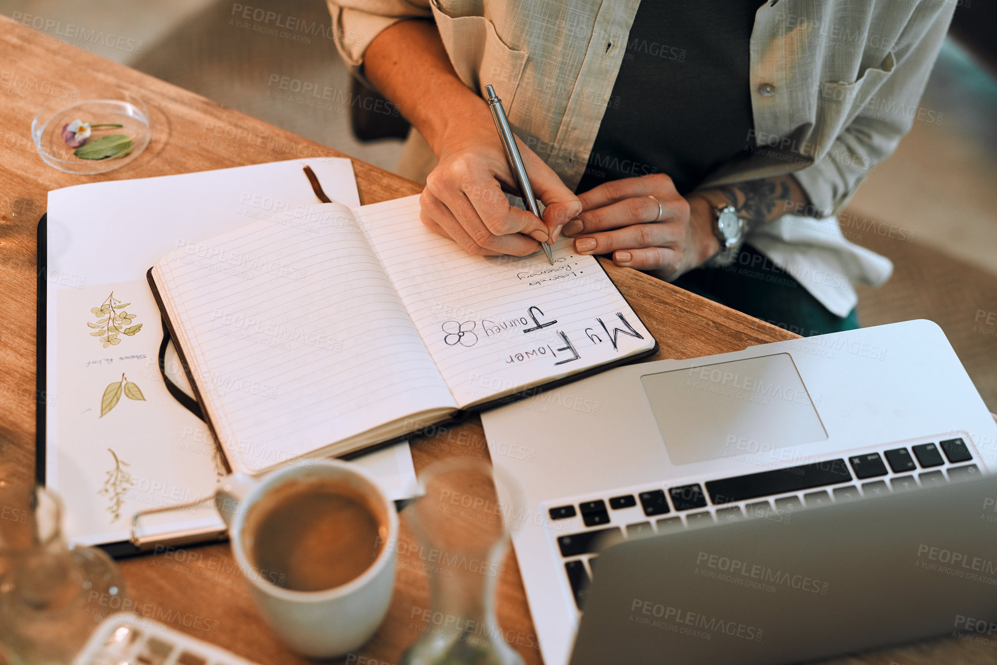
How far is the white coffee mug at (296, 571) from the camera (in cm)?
39.9
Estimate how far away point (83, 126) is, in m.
0.72
